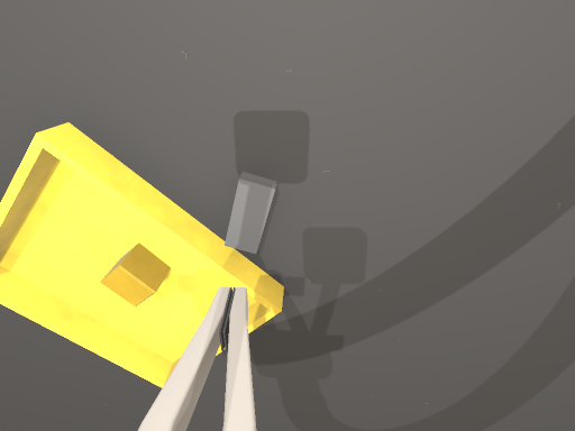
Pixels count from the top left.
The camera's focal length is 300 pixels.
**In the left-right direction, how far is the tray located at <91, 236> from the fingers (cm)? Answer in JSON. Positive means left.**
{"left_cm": 14.7}

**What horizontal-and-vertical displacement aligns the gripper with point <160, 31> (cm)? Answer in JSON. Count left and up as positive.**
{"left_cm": 5.1, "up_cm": 12.9}

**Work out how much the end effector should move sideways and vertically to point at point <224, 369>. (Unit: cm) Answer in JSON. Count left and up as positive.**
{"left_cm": 4.9, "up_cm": -22.1}

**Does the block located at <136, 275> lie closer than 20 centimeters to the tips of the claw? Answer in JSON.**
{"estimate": true}

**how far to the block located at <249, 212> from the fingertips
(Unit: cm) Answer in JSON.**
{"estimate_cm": 8.1}

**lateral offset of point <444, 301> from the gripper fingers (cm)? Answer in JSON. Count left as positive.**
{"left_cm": -17.8}

